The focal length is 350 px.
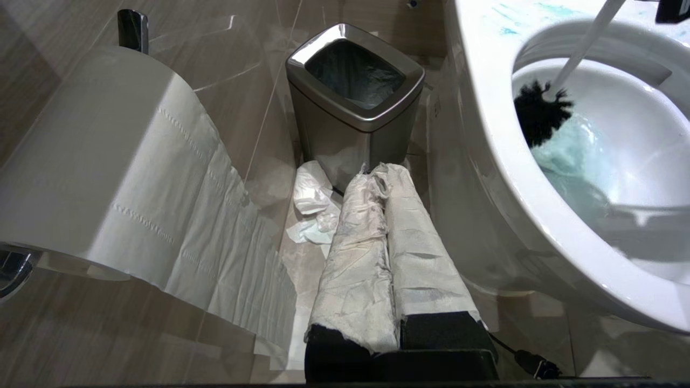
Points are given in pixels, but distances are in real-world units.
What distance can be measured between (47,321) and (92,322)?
0.038 metres

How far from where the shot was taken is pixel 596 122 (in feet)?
1.935

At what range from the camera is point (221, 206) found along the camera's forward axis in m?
0.249

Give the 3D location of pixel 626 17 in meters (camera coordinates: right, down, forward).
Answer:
(0.397, -0.258, 0.500)

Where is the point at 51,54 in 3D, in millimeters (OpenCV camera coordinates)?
(-174, -84, 203)

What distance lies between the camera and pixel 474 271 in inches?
29.63

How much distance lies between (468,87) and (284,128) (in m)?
0.402

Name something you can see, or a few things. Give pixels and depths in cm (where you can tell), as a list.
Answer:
- cleaner [572, 157]: 59.5 cm
- toilet brush [542, 112]
- steel bin [355, 96]
- toilet roll [107, 161]: 15.2 cm

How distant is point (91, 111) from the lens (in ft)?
0.510

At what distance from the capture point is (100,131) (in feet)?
0.506

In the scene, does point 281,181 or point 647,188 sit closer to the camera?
point 647,188

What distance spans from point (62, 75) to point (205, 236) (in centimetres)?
12.9

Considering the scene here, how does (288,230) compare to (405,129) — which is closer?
(405,129)

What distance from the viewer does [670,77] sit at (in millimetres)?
510

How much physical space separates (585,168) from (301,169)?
0.575m

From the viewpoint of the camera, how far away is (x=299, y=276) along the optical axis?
75.5 centimetres

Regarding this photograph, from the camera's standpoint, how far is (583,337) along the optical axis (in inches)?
28.78

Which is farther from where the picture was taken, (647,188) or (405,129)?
(405,129)
